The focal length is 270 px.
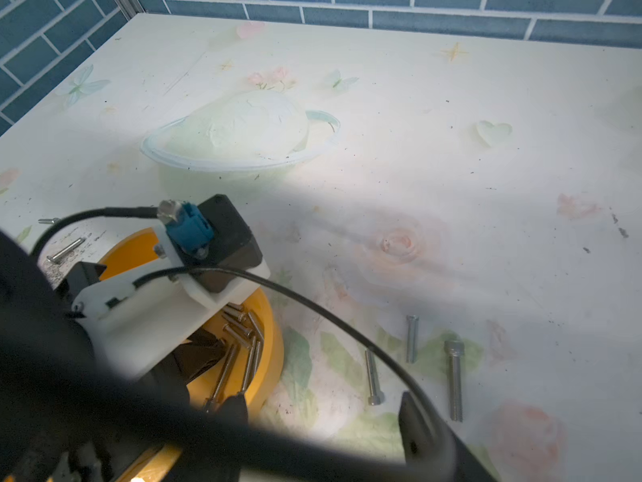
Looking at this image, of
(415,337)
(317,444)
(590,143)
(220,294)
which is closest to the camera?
(220,294)

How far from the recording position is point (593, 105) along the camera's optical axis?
0.951 feet

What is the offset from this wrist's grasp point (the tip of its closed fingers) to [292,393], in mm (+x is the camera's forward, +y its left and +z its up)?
(110, 21, -56)

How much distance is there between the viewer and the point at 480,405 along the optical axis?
0.184m

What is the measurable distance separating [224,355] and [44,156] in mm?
449

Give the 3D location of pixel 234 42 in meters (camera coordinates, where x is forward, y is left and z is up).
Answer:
(0.471, 0.149, 0.316)

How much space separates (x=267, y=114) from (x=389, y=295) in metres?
0.274

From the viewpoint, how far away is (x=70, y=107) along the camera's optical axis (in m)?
0.463

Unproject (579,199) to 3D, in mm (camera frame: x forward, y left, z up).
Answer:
(243, -227, 34)

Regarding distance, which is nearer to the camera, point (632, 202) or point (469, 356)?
point (469, 356)

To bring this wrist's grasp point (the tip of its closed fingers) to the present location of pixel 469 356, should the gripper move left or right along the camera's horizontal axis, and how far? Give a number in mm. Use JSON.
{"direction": "right", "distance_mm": 111}

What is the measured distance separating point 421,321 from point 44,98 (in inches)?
28.40

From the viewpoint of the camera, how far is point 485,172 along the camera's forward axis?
27.2 centimetres

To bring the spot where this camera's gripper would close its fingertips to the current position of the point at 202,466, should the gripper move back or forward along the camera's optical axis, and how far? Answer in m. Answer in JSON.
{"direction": "back", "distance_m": 0.032}

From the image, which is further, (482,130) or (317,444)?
(482,130)

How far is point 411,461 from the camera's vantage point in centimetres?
8.0

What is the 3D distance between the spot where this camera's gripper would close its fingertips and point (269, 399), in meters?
0.132

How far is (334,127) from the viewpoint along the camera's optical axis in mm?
334

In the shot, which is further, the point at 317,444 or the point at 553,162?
the point at 553,162

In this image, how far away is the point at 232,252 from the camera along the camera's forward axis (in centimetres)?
12.7

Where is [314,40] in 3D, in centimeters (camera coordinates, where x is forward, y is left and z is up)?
(43.1, 1.1, 29.0)

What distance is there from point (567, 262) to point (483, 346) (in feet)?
0.320

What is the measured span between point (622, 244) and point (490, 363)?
145 millimetres

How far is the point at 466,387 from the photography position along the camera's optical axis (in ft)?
0.624

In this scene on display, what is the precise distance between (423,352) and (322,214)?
14.7cm

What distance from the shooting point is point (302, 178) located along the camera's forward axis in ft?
0.996

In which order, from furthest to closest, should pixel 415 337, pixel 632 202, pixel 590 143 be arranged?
pixel 590 143 → pixel 632 202 → pixel 415 337
